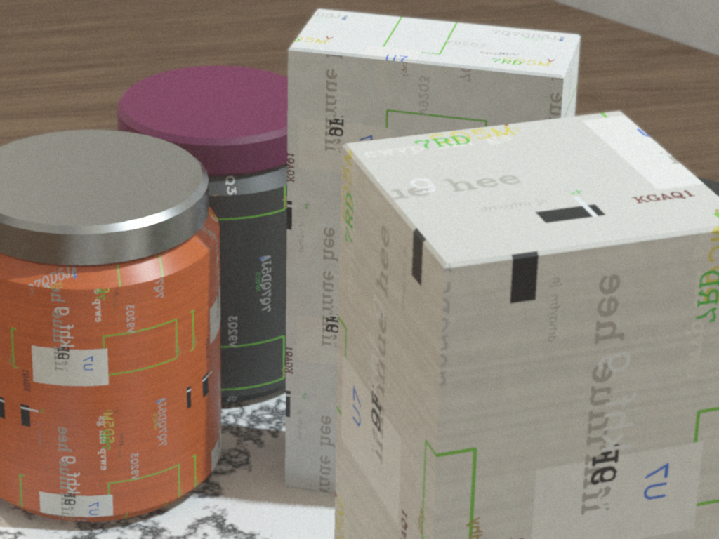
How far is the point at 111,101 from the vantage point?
3.550 meters

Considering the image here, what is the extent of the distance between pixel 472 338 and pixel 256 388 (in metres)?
0.344

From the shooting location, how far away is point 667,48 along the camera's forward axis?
3.820 metres

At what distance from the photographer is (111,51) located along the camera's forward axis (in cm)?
374.8

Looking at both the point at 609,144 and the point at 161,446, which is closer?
the point at 609,144

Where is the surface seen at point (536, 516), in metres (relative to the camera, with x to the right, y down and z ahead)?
(0.041, 0.057, 0.508)

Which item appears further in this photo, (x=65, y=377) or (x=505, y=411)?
(x=65, y=377)

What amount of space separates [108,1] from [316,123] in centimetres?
332.4

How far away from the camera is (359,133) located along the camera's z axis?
0.704m

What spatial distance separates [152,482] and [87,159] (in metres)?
0.112

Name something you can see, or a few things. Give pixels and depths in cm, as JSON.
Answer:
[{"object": "jar", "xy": [107, 325], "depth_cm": 70.9}]

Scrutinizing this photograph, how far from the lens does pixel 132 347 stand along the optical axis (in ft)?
2.347

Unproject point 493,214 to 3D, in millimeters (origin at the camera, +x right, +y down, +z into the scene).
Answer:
(30, -12, 492)

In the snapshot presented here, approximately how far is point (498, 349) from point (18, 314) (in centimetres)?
26.8

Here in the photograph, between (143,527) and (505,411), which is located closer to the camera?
(505,411)

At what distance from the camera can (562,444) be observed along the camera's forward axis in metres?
0.501

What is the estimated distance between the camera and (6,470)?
74.2 centimetres

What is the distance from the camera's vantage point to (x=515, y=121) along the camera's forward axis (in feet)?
2.262
